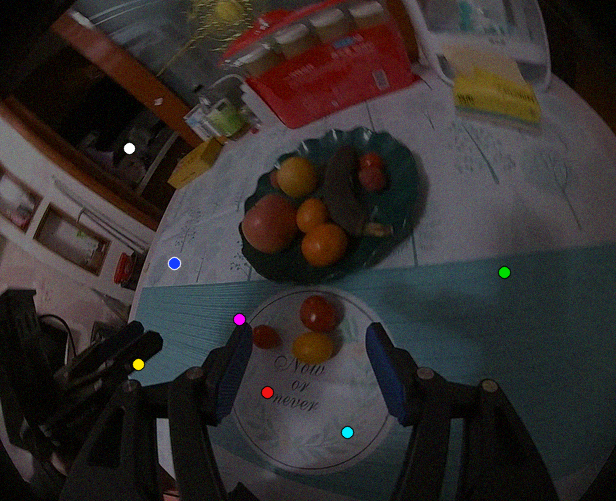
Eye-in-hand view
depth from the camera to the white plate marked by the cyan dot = 6.7 in
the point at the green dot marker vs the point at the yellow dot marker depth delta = 1.2 in
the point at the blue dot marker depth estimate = 17.3 in
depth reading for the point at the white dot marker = 43.5 in
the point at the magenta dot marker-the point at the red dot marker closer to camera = the point at the red dot marker
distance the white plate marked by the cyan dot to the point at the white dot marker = 71.8 in
